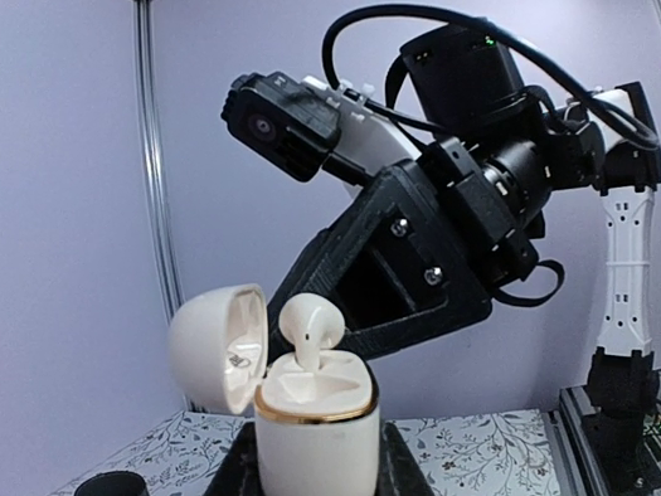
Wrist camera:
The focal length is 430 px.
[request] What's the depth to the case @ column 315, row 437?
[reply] 2.4 inches.
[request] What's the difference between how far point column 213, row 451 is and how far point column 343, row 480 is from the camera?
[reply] About 23.3 inches further away.
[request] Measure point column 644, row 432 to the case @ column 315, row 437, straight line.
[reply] About 24.1 inches.
